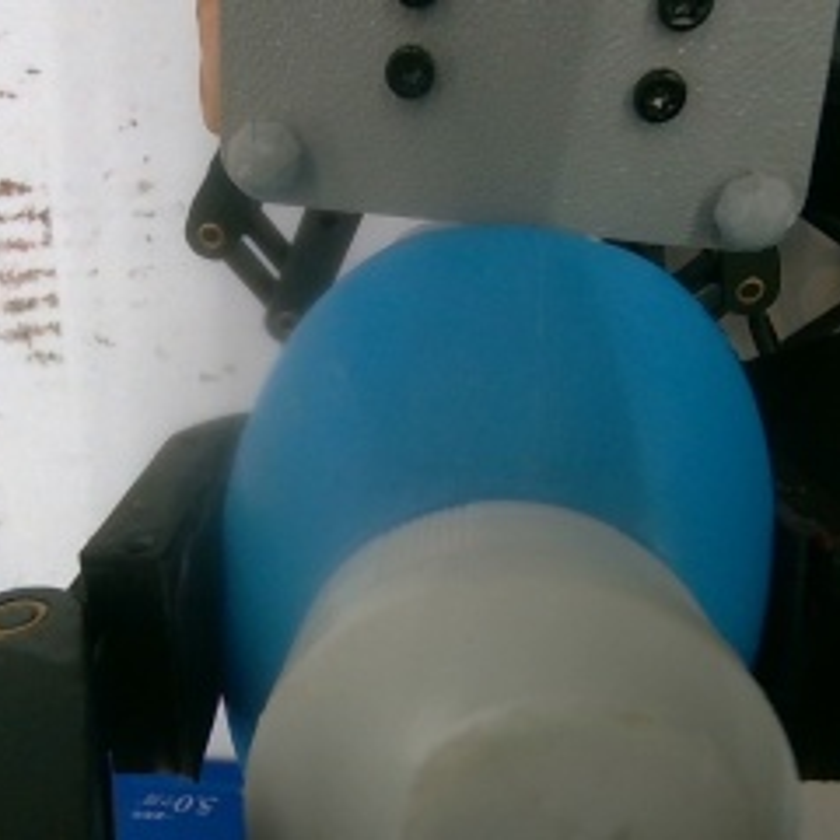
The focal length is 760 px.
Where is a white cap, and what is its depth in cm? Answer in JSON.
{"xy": [519, 698], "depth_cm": 4.8}
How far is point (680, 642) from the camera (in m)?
0.053
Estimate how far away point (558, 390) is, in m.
0.074
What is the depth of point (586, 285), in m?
0.079
